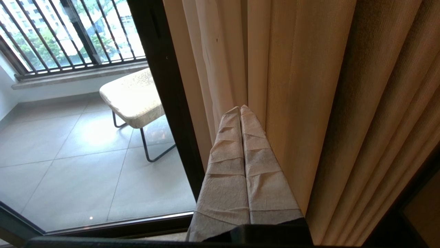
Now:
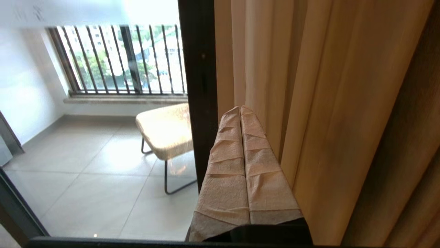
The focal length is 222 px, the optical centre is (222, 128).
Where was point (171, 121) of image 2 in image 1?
[138, 88]
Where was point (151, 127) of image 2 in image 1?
[119, 98]
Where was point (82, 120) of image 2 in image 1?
[42, 105]
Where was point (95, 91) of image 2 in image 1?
[46, 70]
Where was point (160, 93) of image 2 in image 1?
[121, 61]
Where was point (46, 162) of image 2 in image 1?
[11, 156]
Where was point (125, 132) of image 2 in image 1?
[94, 110]
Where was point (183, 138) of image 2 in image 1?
[154, 102]
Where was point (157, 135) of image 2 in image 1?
[126, 104]
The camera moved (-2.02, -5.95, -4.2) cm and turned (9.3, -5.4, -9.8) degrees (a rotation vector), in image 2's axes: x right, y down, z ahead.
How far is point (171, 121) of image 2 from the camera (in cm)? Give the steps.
Same point in image 1: (138, 88)
Lens distortion: small
Without the rotation = (138, 88) rotated by (-9.3, 5.4, 9.8) degrees = (167, 114)
Shift in y = 114 - 121 = -7 px, too small to triangulate
Estimated depth ≈ 172.9 cm
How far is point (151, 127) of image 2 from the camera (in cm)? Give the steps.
Same point in image 1: (119, 98)
Lens distortion: small
Without the rotation = (119, 98) rotated by (-9.3, 5.4, 9.8) degrees = (148, 120)
Shift in y = 120 - 127 = -7 px, too small to triangulate
Estimated depth ≈ 165.4 cm
